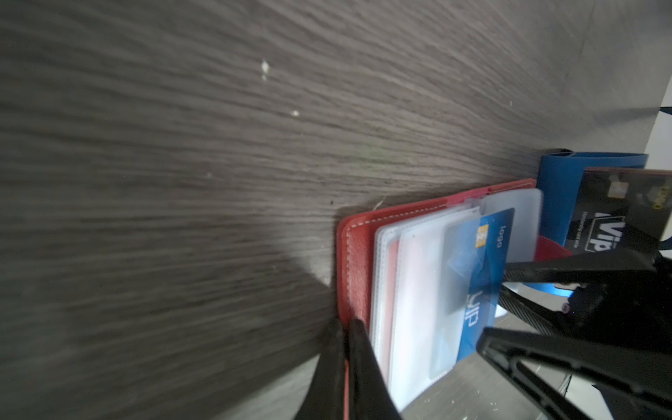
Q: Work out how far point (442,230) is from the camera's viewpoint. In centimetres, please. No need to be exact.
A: 10 cm.
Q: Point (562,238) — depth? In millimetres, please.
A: 179 mm.
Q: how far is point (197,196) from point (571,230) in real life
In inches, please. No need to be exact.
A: 10 in.
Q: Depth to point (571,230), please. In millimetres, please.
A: 180 mm.
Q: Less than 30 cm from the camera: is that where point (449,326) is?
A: Yes.
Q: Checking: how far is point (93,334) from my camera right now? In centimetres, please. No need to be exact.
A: 5 cm.
